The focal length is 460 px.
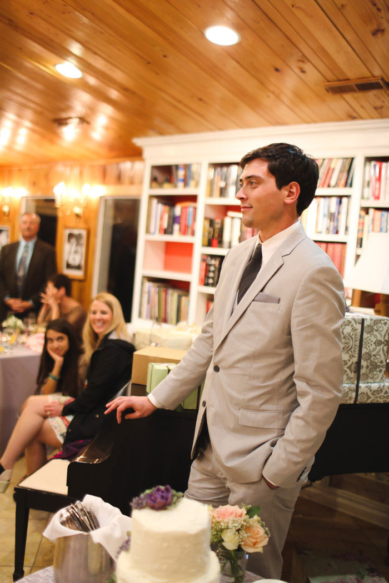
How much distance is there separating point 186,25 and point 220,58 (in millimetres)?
349

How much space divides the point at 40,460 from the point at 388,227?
2.80m

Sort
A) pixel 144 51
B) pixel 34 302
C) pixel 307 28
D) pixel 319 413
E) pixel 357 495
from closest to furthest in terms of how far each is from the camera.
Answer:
pixel 319 413 < pixel 307 28 < pixel 144 51 < pixel 357 495 < pixel 34 302

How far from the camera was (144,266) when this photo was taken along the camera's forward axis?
14.8 feet

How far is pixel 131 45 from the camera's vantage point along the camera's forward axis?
2.49 meters

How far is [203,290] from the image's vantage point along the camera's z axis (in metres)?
4.12

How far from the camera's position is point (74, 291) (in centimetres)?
591

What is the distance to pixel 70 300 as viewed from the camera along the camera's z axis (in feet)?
15.0

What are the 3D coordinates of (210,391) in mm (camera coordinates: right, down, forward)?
(50, 314, 1451)

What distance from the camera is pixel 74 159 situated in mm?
5824

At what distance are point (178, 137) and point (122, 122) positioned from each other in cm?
52

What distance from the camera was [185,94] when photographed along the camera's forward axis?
314 centimetres

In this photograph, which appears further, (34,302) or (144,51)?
(34,302)

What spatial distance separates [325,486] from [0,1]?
11.4 ft

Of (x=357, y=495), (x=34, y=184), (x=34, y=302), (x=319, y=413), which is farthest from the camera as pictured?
(x=34, y=184)

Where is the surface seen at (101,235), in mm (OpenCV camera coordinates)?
(-1153, -703, 5750)

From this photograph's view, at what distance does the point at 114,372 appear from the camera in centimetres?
257

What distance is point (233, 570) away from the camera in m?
0.96

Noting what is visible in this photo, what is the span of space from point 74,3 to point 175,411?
1.91 meters

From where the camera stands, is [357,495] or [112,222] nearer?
[357,495]

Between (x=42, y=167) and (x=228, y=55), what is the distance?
4.42 m

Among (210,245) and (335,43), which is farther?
(210,245)

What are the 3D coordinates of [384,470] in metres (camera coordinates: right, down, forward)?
(0.83, 0.78, 2.02)
